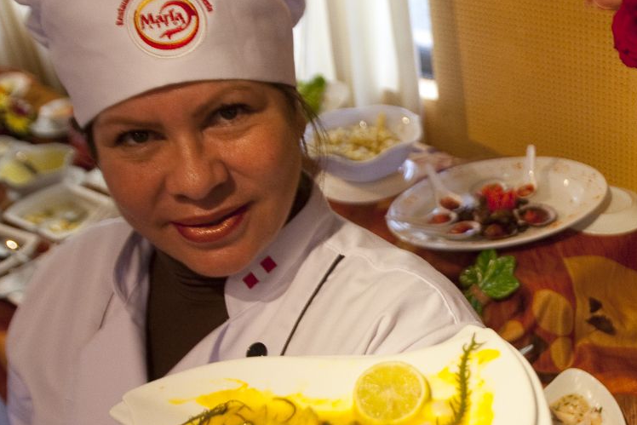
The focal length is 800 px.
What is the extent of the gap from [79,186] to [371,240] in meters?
1.53

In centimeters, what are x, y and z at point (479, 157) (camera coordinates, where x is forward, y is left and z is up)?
(242, -49, 16)

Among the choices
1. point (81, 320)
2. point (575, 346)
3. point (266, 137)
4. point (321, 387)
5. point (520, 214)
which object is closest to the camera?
point (321, 387)

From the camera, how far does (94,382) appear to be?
118cm

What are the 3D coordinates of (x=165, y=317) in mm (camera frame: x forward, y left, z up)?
(1253, 221, -161)

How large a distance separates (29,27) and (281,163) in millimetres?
423

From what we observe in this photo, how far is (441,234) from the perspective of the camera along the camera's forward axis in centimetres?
182

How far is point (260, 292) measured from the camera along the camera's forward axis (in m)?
1.12

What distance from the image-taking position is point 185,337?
122cm

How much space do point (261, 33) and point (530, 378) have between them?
0.56 m

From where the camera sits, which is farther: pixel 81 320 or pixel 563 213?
pixel 563 213

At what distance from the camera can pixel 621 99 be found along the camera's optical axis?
1.90 m

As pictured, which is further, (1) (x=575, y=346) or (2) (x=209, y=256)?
(1) (x=575, y=346)

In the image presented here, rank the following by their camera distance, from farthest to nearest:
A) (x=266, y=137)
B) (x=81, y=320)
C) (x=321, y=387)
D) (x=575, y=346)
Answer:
(x=575, y=346), (x=81, y=320), (x=266, y=137), (x=321, y=387)

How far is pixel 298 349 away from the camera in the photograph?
1079mm

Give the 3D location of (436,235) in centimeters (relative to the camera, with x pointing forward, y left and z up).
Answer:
(182, -27, -5)

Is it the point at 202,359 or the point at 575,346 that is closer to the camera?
the point at 202,359

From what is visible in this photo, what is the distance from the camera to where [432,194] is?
6.53ft

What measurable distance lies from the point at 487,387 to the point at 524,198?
1.24 meters

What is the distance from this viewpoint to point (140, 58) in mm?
1003

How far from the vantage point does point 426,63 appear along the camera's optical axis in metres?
2.73

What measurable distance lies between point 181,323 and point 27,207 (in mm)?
1359

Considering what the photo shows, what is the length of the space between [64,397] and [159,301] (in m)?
0.19
